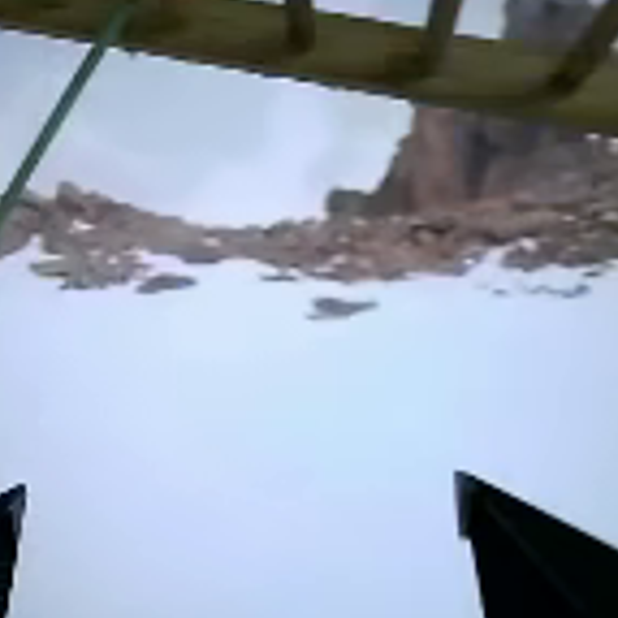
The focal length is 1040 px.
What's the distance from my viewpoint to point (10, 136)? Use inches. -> 14
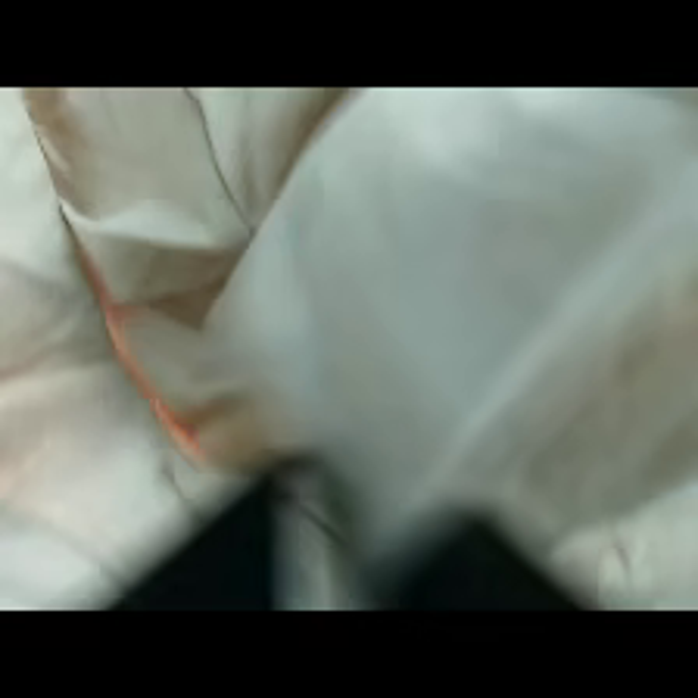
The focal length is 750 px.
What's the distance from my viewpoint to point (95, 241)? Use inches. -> 8
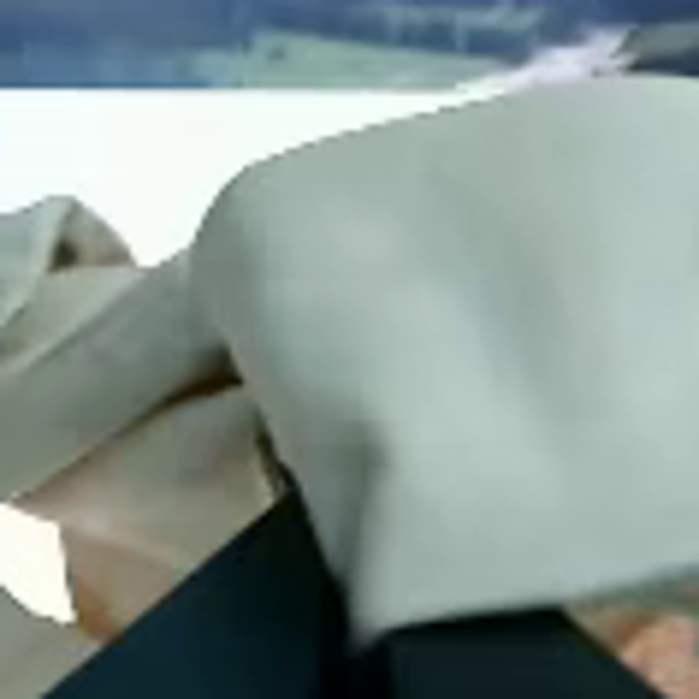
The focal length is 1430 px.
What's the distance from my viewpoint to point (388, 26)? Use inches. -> 21
